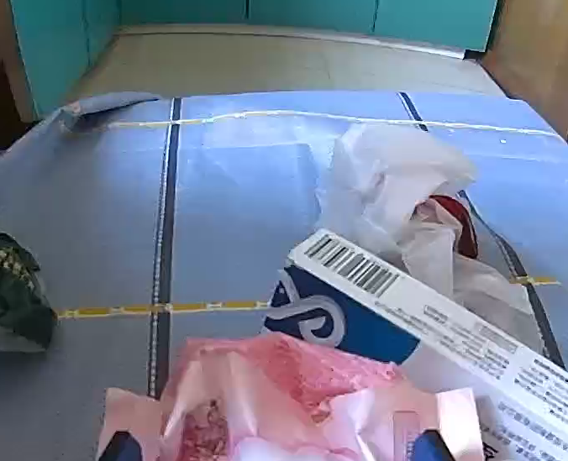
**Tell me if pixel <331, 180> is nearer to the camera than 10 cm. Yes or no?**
no

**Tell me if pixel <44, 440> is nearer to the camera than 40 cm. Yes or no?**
yes

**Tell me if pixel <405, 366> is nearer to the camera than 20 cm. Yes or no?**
yes

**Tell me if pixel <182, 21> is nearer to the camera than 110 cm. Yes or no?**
no

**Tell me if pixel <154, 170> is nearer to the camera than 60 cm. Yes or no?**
yes

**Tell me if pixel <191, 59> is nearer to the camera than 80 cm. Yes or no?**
no

